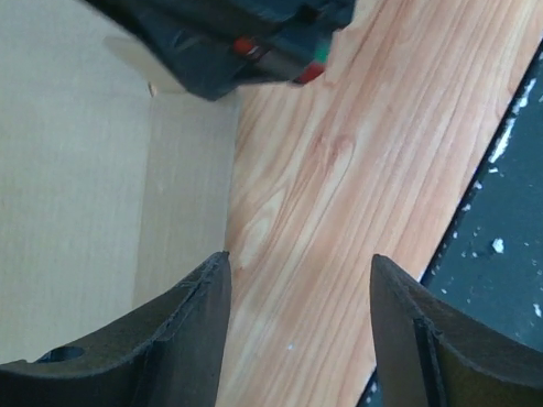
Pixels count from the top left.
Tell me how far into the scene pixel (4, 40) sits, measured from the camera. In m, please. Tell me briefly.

Pixel (4, 40) lies at roughly 0.224 m from the camera.

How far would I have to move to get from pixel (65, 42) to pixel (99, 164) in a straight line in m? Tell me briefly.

A string stretched from pixel (65, 42) to pixel (99, 164) would measure 0.057 m.

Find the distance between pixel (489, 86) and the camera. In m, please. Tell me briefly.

The estimated depth of pixel (489, 86) from the camera is 0.198 m.

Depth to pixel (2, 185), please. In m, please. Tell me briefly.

Seen from the camera, pixel (2, 185) lies at a depth of 0.228 m.

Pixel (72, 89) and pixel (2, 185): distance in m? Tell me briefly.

The Euclidean distance from pixel (72, 89) to pixel (2, 185) measures 0.055 m.

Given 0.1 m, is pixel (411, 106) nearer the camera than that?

no

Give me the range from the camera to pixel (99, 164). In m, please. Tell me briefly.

From the lens, pixel (99, 164) is about 0.222 m away.

